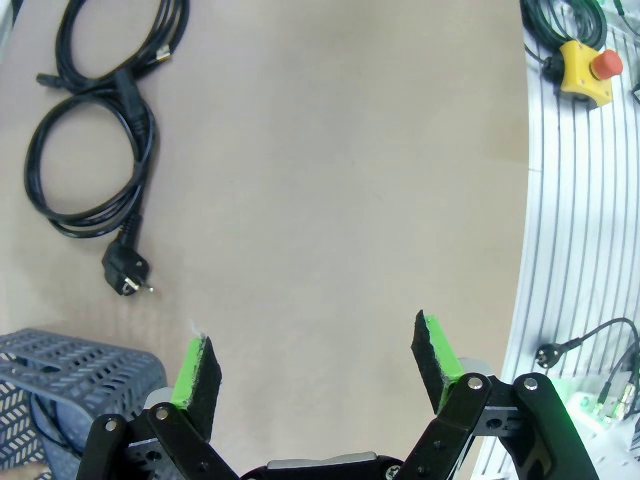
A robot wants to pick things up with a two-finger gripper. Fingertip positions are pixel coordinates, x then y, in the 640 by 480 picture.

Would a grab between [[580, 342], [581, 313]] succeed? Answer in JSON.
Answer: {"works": true}

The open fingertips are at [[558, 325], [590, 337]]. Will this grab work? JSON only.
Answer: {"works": true}

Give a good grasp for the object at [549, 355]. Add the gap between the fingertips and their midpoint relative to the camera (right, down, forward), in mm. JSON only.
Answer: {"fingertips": [[562, 323], [564, 356]], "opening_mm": 52, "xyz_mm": [346, 135, 426]}

